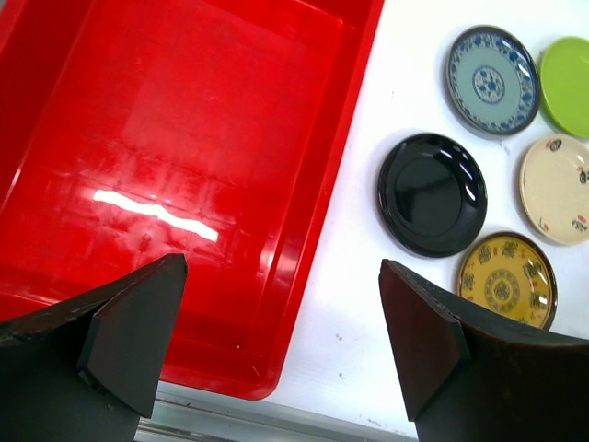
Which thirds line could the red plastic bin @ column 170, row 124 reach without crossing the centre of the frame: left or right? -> left
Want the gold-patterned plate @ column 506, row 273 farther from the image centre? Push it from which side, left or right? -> left
